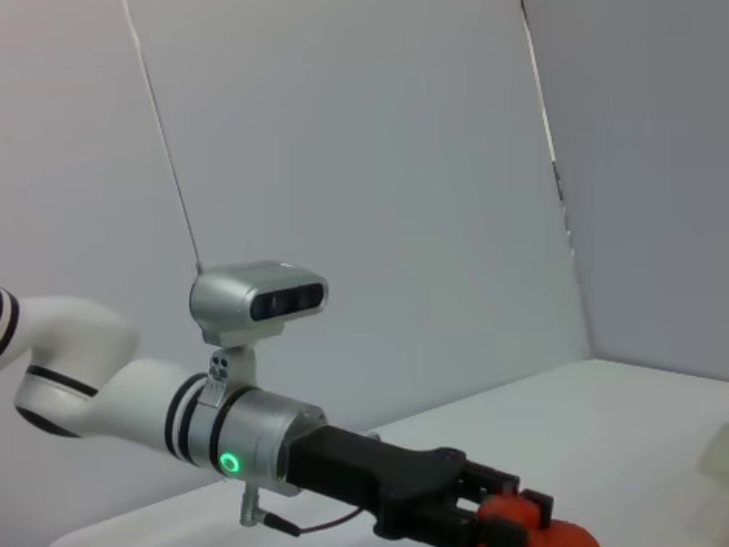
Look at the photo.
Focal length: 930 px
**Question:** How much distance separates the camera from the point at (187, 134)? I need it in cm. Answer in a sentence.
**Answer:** The point at (187, 134) is at a depth of 90.7 centimetres.

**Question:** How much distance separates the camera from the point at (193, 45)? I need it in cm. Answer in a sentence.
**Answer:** The point at (193, 45) is at a depth of 90.3 centimetres.

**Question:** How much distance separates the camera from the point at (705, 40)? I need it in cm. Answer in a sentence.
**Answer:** The point at (705, 40) is at a depth of 76.2 centimetres.

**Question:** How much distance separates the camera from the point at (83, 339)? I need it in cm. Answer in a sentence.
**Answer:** The point at (83, 339) is at a depth of 61.7 centimetres.

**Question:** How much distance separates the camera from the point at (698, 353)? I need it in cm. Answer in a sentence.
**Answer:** The point at (698, 353) is at a depth of 87.3 centimetres.

